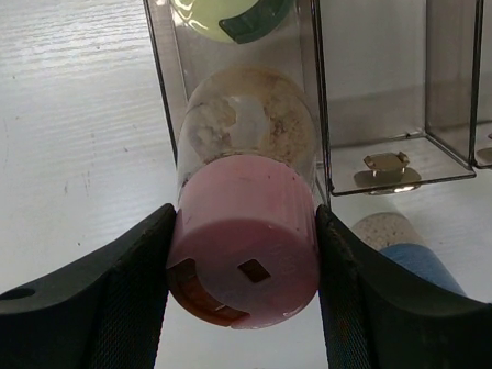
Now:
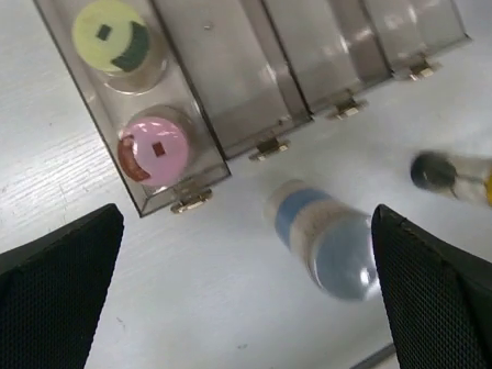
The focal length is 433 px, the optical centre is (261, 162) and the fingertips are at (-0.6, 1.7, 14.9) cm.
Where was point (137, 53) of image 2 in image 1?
[265, 17]
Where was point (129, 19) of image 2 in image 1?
out of view
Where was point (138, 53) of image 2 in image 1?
[267, 17]
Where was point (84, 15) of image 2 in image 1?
out of view
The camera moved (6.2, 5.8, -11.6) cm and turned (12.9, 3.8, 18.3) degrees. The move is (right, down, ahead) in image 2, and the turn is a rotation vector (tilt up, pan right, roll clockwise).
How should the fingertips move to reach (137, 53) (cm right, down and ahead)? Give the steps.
Same point in image 1: (265, 17)
Lens distortion: small
With the camera's turn undone = (265, 17) rotated by (-12.9, -3.8, -18.3) degrees = (208, 128)
Disparity in y = 128 - 53 = 75 px
Pixels from centre = 128 - 162 = -34 px
Depth = (focal length * move down - pixels from centre * move ahead) / disparity = (433 * 5.8 - (-34) * (-11.6)) / 75 = (2511.4 - 394.4) / 75 = 2117 / 75 = 28.2 cm
Right of the camera = (x - centre x) * depth / focal length = (137 - 261) * 28.2 / 433 = -8.1 cm
Down from the camera = (y - centre y) * depth / focal length = (53 - 162) * 28.2 / 433 = -7.1 cm
From the fingertips = (right, down, depth) - fingertips = (-8.1, -7.1, 28.2) - (-0.6, 1.7, 14.9) = (-7.5, -8.8, 13.3) cm
Between the fingers? no
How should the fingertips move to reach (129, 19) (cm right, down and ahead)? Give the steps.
Same point in image 1: out of view, so can't triangulate
Depth ≈ 27.6 cm
Right of the camera = (x - centre x) * depth / focal length = (129 - 261) * 27.6 / 433 = -8.4 cm
Down from the camera = (y - centre y) * depth / focal length = (19 - 162) * 27.6 / 433 = -9.1 cm
From the fingertips = (right, down, depth) - fingertips = (-8.4, -9.1, 27.6) - (-0.6, 1.7, 14.9) = (-7.8, -10.8, 12.7) cm
Between the fingers? no
